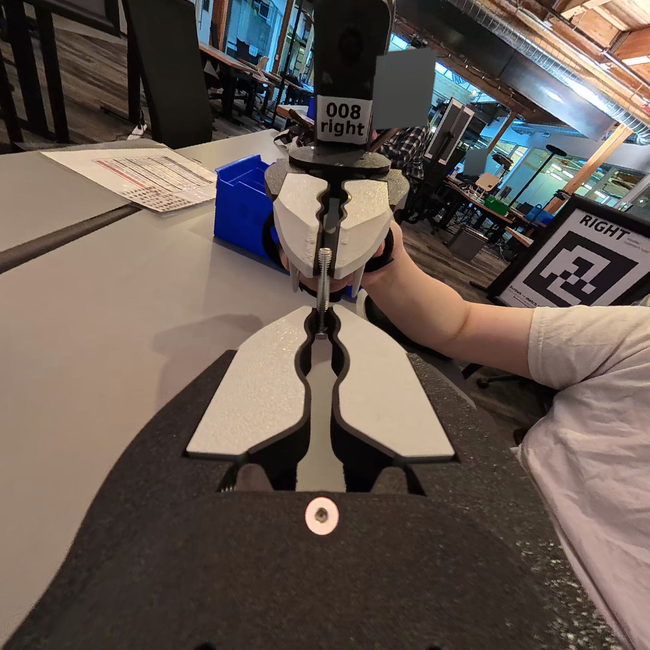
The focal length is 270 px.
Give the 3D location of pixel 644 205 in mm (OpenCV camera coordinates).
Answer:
(5434, -2032, 4644)

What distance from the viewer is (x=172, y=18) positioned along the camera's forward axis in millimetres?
900

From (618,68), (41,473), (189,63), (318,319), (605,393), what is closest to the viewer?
(318,319)

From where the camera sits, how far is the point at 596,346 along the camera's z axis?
330mm

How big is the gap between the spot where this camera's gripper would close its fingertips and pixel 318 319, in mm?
17

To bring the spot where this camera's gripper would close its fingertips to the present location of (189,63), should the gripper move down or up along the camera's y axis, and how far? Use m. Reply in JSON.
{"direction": "up", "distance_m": 0.974}

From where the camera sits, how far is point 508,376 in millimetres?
1893

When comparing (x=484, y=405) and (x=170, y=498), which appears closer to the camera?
(x=170, y=498)

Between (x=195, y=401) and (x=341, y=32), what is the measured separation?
0.690 feet

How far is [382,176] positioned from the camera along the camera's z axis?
18.2 centimetres

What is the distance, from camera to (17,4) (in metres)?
1.393

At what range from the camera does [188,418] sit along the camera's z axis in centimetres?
7.1

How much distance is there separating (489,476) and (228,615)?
0.055 m

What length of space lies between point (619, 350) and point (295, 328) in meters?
0.415

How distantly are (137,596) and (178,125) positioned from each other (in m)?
1.343

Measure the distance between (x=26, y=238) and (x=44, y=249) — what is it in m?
0.022

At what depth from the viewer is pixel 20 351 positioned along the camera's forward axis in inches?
8.41

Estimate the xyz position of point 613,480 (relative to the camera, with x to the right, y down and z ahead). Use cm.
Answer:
(30.3, 16.3, 28.6)

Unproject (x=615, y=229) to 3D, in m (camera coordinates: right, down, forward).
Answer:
(0.629, -0.206, 0.590)

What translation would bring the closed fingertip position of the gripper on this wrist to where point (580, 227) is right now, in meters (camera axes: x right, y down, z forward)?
(0.600, -0.221, 0.494)

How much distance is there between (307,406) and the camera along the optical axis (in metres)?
0.075

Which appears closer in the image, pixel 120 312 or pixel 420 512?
pixel 420 512

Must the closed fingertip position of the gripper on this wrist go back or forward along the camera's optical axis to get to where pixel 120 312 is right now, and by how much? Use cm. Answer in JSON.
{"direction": "forward", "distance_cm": 13.1}

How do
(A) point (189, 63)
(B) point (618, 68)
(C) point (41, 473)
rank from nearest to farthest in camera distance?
(C) point (41, 473) < (A) point (189, 63) < (B) point (618, 68)

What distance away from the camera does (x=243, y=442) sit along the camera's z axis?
0.065 metres

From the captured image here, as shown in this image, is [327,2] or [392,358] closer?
[392,358]

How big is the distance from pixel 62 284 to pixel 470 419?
367 mm
